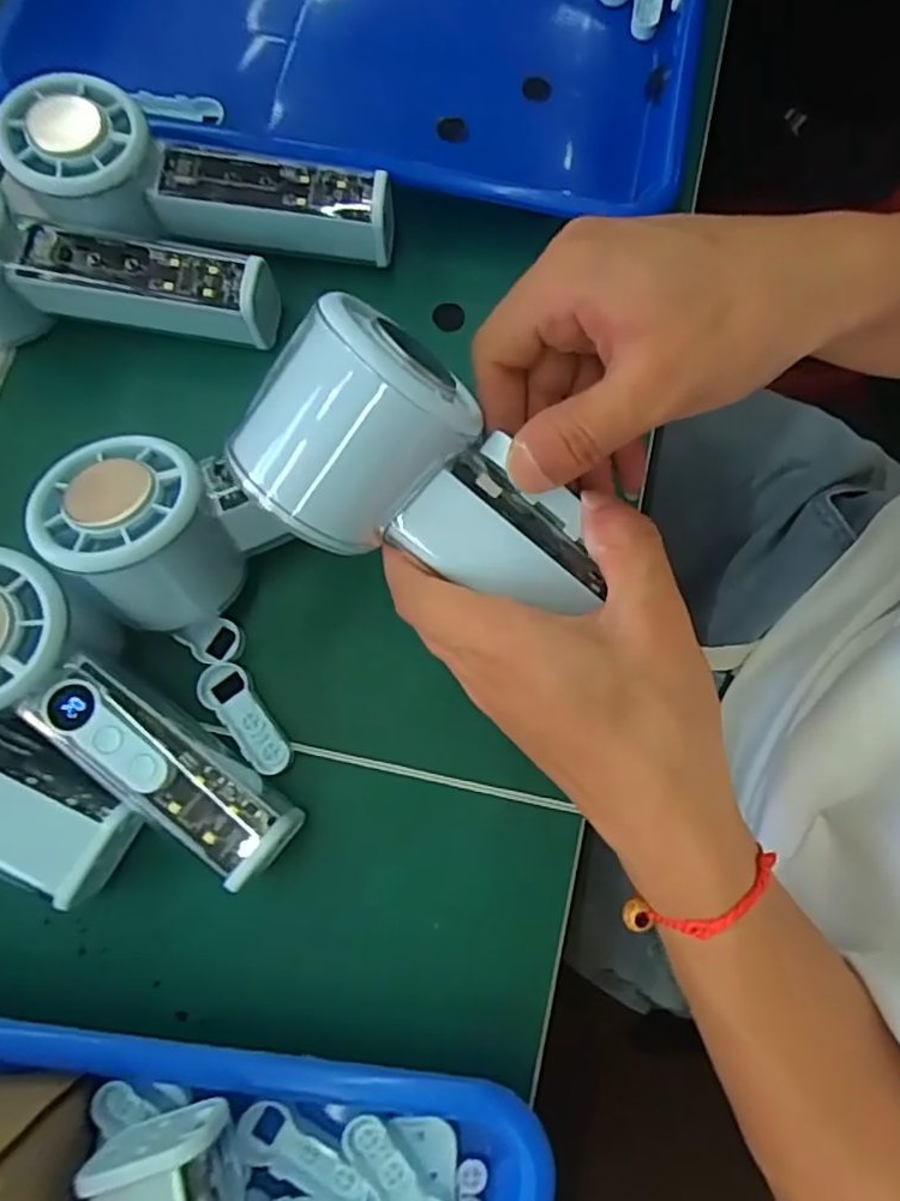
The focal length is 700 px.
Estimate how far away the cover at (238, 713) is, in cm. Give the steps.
Endpoints: (210, 666), (277, 775)
Real span ≈ 5.2 cm
Span in the image = √((277 - 210)² + (775 - 666)²) = 128 px
Depth = focal length × real span / span in the image = 700 × 5.2 / 128 = 28.4 cm
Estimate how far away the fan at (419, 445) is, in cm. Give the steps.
Endpoints: (283, 347), (594, 611)
Real span ≈ 13.1 cm
Span in the image = √((594 - 283)² + (611 - 347)²) = 408 px
Depth = focal length × real span / span in the image = 700 × 13.1 / 408 = 22.5 cm
